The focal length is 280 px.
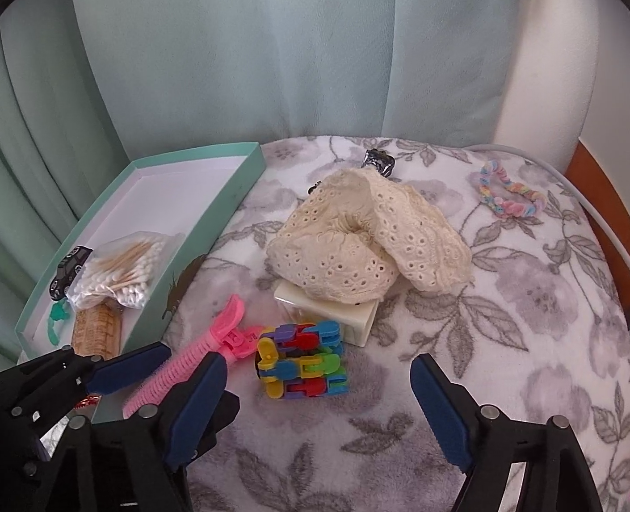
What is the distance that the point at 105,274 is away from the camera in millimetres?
155

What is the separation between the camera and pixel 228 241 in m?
0.216

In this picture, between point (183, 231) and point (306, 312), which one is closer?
point (306, 312)

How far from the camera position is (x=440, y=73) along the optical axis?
0.198m

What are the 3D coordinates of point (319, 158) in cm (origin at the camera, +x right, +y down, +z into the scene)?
(0.5, -10.0, 27.2)

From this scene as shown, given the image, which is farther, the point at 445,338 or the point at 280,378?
the point at 445,338

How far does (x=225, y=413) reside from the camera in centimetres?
10.8

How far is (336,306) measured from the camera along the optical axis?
0.131 metres

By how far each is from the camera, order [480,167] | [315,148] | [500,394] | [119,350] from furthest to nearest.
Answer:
1. [315,148]
2. [480,167]
3. [119,350]
4. [500,394]

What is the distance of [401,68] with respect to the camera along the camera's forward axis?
207 mm

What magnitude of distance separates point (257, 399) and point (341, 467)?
5.9cm

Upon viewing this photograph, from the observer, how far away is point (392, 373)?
0.132 metres

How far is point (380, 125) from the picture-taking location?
10.63 inches

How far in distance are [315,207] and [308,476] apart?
155 mm

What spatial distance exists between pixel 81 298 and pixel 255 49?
26.9cm

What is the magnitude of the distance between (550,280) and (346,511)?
0.651ft

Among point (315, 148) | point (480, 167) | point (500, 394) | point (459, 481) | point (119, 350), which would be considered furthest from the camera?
point (315, 148)

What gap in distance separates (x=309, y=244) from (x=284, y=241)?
0.023m

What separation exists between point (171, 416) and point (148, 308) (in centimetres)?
10.9

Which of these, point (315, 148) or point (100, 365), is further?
point (315, 148)

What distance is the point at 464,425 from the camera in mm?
59

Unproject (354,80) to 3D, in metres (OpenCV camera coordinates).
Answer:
(0.039, -0.175, 0.231)

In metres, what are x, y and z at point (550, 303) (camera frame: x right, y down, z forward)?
(0.162, 0.028, 0.136)
